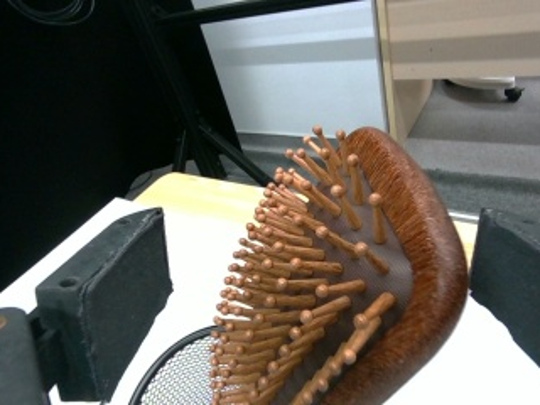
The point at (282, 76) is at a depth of 1490 millimetres.
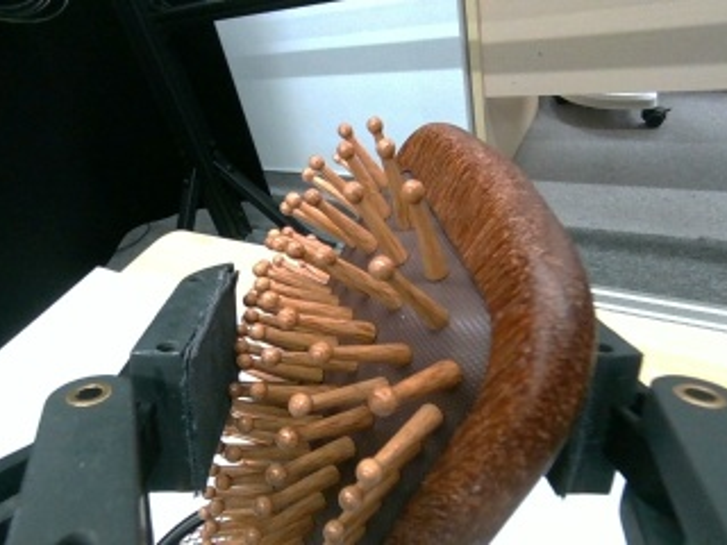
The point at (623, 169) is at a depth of 1490 millimetres.
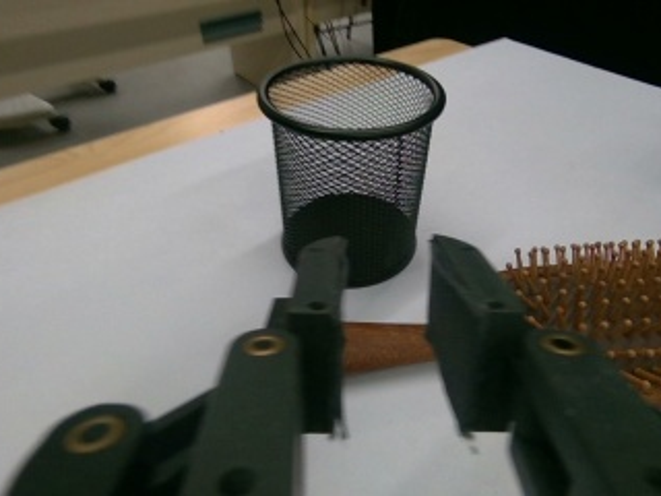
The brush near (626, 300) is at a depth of 205 millimetres.
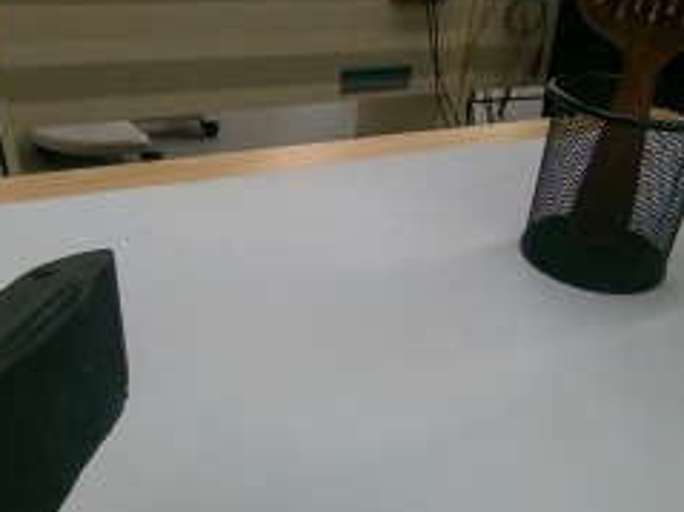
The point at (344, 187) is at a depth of 436 millimetres.
